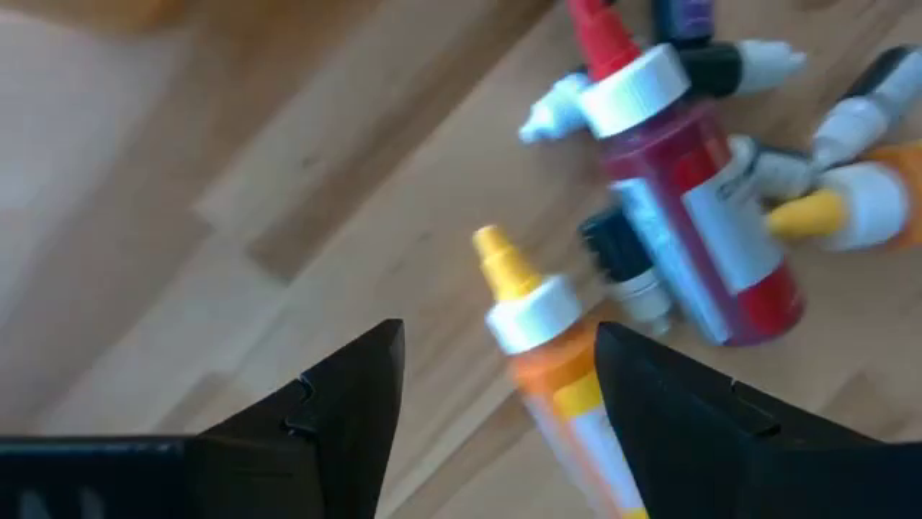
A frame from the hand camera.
- how far do the fingers have to go forward to get to the yellow bottle at x=542, y=330
In inches, please. Reply in plain English.
- I'd say 1.3 inches.
- After a 0.7 inches push forward along its pointing axis, is the end effector still shy of the yellow cap at x=513, y=278? Reply YES or NO.
- YES
- Figure out whether the yellow bottle at x=542, y=330 lies left or right of the hand. Reply in plain English.
- Easy: right.
- How big is the sideways gap from the hand to the yellow cap at x=513, y=278, and which way in inches? Reply in plain English.
- Maybe 0.2 inches to the right.
